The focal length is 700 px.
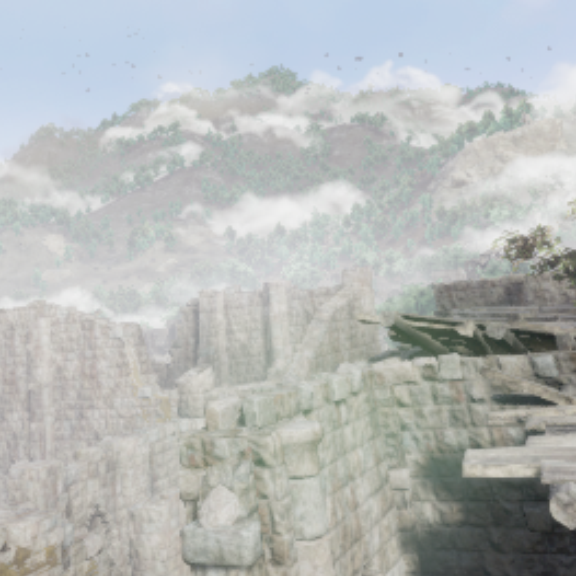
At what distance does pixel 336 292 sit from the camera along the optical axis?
1578 inches

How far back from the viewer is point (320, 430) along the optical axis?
939 centimetres

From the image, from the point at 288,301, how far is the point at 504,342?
27.5 m

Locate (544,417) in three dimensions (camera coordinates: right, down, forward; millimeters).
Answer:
(3395, 1626, 10349)

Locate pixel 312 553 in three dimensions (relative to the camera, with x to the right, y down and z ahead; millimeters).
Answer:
(216, 3037, 9132)

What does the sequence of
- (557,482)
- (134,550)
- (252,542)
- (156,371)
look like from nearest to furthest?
(557,482) < (252,542) < (134,550) < (156,371)

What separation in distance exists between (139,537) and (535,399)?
46.1 feet

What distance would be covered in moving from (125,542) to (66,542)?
32.9 feet

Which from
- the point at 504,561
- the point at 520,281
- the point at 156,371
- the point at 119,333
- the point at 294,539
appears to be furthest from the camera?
the point at 156,371

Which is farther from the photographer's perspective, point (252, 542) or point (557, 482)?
point (252, 542)

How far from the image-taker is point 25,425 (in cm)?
3787

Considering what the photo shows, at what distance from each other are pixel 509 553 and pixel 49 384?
28158 millimetres

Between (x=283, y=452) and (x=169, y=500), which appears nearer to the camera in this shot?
(x=283, y=452)

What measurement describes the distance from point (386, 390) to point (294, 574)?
5583mm

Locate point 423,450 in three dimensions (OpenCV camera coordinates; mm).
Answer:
(2442, 2874, 14224)

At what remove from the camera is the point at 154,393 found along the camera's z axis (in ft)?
113

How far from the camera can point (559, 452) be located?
8643 mm

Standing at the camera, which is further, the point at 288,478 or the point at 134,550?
the point at 134,550

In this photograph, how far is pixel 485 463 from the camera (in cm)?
860

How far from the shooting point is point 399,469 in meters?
14.0

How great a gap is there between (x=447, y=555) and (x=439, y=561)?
214mm

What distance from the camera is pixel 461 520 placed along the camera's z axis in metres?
14.0

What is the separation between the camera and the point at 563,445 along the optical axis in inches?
352
